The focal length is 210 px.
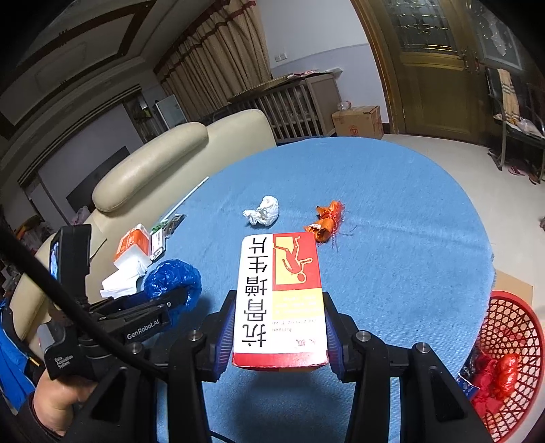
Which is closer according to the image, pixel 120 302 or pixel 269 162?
pixel 120 302

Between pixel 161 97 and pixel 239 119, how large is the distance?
4.335 meters

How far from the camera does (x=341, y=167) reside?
45.9cm

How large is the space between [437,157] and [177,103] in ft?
15.245

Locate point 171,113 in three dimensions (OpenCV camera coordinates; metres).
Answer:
(-2.196, -2.657, 3.396)

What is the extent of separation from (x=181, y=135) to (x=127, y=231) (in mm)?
404

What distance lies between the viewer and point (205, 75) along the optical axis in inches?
103.46

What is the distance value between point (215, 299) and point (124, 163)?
61.6 cm

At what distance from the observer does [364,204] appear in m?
0.334

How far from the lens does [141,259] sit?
428 millimetres

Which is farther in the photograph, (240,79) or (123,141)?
(123,141)

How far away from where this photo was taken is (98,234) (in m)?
0.528

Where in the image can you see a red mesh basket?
(511,358)

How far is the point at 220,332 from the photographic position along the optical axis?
3.09 inches

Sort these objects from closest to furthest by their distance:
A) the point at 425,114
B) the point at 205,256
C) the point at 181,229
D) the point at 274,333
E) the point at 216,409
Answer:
the point at 274,333 → the point at 216,409 → the point at 205,256 → the point at 181,229 → the point at 425,114

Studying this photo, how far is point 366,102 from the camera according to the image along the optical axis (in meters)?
1.886

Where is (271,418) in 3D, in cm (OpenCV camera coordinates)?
(-0.5, 17.7, 15.2)

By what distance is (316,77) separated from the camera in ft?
5.216
